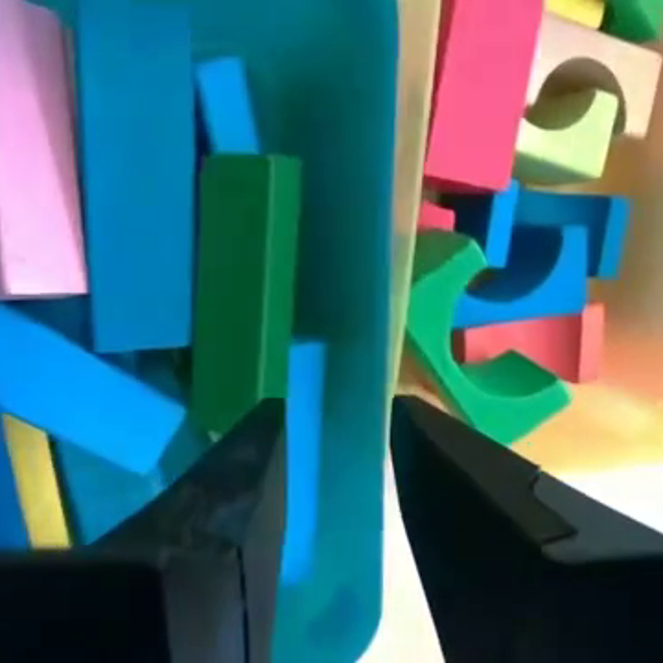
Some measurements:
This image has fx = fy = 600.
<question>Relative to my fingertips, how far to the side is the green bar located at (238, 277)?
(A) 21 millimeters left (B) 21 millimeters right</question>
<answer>A</answer>
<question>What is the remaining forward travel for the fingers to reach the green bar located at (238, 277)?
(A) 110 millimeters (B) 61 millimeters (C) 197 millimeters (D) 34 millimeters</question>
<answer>B</answer>
